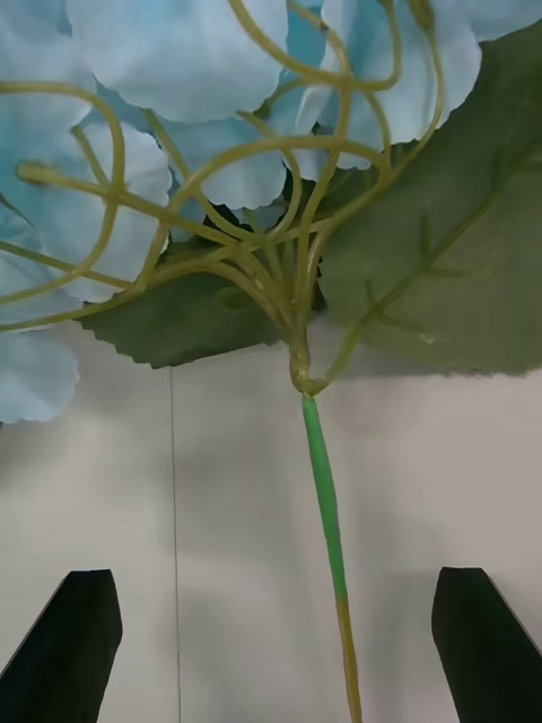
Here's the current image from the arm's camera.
Range to the spot at column 459, row 512? Measure in mm. Return JSON. -> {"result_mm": 106}
Taking depth into account, what's the distance between the spot at column 353, row 484 and the spot at column 271, row 480? Measure in mm. Return JSON. -> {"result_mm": 22}
how far away is the spot at column 353, row 484 from the camera in this shot
Measure in mm. Return JSON. -> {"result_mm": 113}
How far away does the spot at column 328, row 668 sit from the point where this was shot? Measure in mm. Return JSON. -> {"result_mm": 108}
The spot at column 459, row 512 is how far from the spot at column 328, row 668? Measure in mm. Return JSON. -> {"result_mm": 50}
The spot at column 462, row 164 — depth? Measure in mm. Return JSON. -> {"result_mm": 117}
Need depth of the spot at column 317, row 257 from the camera. Measure in mm. Return JSON. -> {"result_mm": 120}
